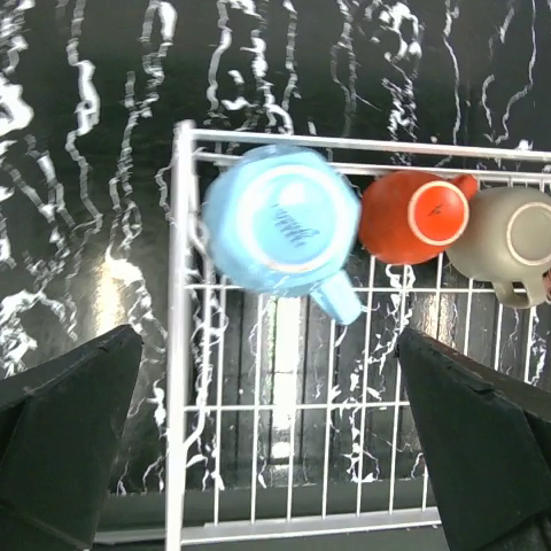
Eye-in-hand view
Question: If the light blue mug seen at (281, 211) and the orange-red mug seen at (414, 211) were packed in a box in reverse order from how the photo shows them, which side would the orange-red mug seen at (414, 211) be on, right or left? Format: JSON
Answer: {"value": "left"}

Question: From this camera angle, which side of the orange-red mug seen at (414, 211) should you avoid searching to find the light blue mug seen at (281, 211): left or right? Format: JSON
Answer: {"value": "right"}

